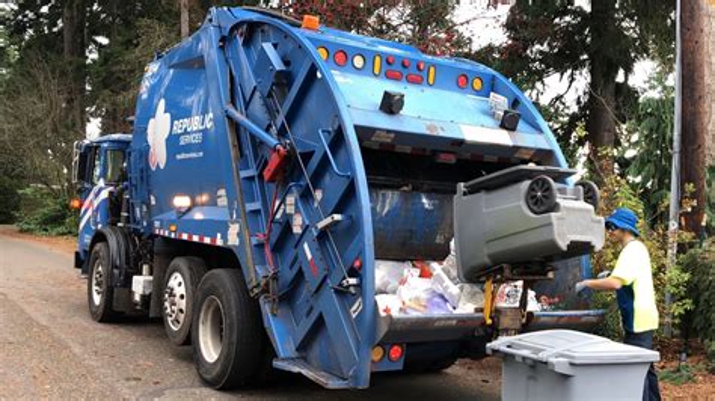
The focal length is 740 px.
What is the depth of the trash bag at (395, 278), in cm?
506.6
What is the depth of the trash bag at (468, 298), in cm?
496.5
